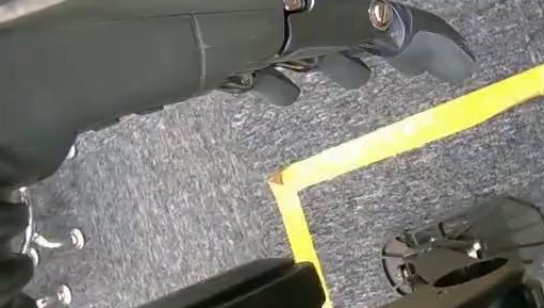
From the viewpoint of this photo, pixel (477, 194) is 0.593 m away.
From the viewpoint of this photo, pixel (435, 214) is 0.629 m away.
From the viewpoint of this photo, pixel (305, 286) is 0.171 m away.
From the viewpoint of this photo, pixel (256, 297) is 0.155 m away.
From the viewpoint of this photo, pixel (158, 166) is 0.964 m away.
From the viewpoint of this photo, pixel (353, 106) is 0.704 m away.
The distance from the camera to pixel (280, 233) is 0.804 m.
